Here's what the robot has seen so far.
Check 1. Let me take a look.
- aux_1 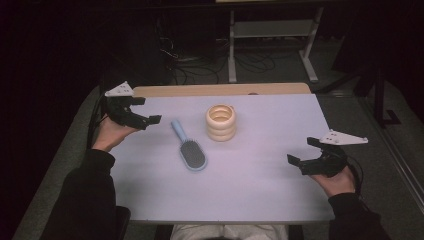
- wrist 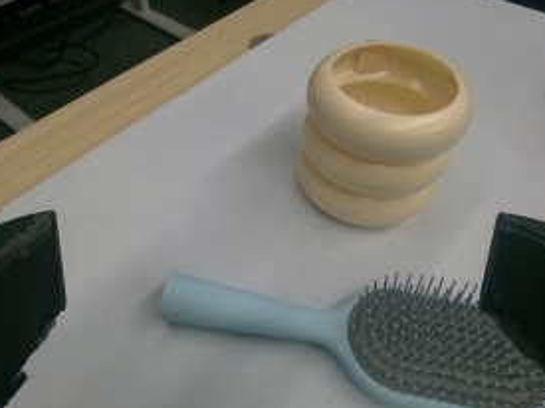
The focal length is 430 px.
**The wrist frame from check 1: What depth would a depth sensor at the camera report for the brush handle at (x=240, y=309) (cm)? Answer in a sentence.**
As far as I can tell, the brush handle at (x=240, y=309) is 25.6 centimetres from the camera.

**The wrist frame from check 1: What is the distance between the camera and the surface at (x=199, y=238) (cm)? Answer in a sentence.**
The estimated depth of the surface at (x=199, y=238) from the camera is 31.0 centimetres.

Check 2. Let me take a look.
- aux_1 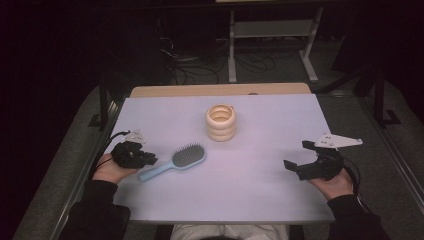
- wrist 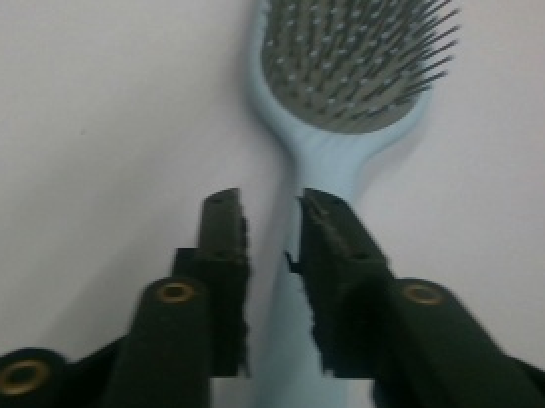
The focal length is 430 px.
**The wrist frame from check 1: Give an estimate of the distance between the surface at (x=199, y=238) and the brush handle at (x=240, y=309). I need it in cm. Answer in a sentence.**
Between the surface at (x=199, y=238) and the brush handle at (x=240, y=309), the distance is 7.4 centimetres.

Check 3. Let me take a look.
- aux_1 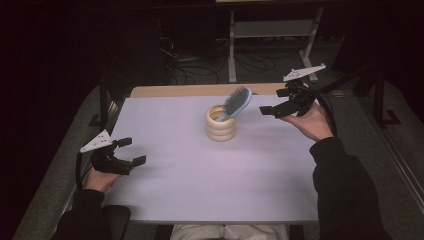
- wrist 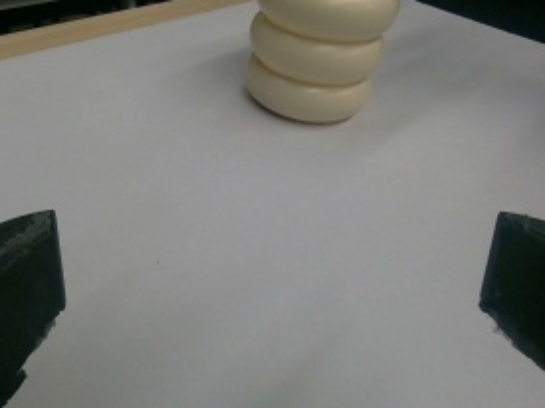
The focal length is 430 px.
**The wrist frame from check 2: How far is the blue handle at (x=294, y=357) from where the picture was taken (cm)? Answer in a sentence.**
The camera's distance to the blue handle at (x=294, y=357) comes out to 11.4 centimetres.

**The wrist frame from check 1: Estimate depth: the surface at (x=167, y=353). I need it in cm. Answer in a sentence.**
The estimated depth of the surface at (x=167, y=353) from the camera is 25.6 centimetres.

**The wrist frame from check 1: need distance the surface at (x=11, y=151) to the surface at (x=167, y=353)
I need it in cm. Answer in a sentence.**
Taking depth into account, the surface at (x=11, y=151) and the surface at (x=167, y=353) are 26.2 centimetres apart.

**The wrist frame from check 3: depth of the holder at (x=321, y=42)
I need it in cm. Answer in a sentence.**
Measured from the camera, the holder at (x=321, y=42) is 29.4 centimetres away.

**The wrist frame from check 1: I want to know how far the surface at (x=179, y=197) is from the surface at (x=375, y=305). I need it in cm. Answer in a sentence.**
The surface at (x=179, y=197) and the surface at (x=375, y=305) are 16.5 centimetres apart.

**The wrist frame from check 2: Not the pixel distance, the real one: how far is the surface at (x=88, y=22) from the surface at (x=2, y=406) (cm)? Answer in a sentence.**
Measured in 3D, the distance from the surface at (x=88, y=22) to the surface at (x=2, y=406) is 17.4 centimetres.

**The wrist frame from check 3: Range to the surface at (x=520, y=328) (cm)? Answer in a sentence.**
Along the camera's viewing axis, the surface at (x=520, y=328) is 8.1 centimetres out.

